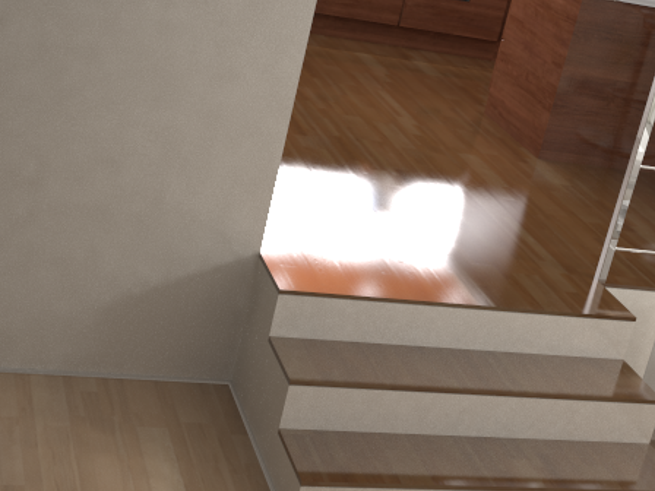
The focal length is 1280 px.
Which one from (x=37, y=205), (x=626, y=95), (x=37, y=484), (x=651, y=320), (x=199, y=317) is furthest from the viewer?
(x=626, y=95)

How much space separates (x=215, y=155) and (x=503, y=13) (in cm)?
375

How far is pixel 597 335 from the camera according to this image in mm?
4125

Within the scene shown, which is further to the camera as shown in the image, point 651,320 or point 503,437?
point 651,320

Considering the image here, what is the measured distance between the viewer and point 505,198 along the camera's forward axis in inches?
196

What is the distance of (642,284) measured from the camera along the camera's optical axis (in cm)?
443

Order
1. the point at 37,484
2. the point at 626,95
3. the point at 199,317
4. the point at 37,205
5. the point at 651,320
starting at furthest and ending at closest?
the point at 626,95, the point at 651,320, the point at 199,317, the point at 37,205, the point at 37,484

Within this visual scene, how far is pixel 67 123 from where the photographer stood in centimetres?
361

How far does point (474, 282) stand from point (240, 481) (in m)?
1.01

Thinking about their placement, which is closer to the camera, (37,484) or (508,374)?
(37,484)

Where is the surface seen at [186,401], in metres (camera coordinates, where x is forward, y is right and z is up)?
(3.95, -0.43, -0.46)

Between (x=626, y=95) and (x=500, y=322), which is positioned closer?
(x=500, y=322)

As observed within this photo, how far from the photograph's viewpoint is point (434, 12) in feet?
23.0

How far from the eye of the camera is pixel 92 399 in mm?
3842

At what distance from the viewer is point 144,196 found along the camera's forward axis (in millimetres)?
3764

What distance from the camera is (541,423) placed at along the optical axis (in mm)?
3883

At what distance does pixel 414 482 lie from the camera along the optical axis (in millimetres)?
3527

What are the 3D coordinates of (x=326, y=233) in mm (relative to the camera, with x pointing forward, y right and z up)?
(4223, -2, 44)

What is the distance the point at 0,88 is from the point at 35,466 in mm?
1020

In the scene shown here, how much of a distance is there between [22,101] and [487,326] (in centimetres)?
155

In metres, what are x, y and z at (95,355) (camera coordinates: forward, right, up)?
(3.94, -0.70, -0.33)

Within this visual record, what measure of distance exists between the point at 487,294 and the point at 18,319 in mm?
1428

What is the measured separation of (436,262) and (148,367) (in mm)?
978
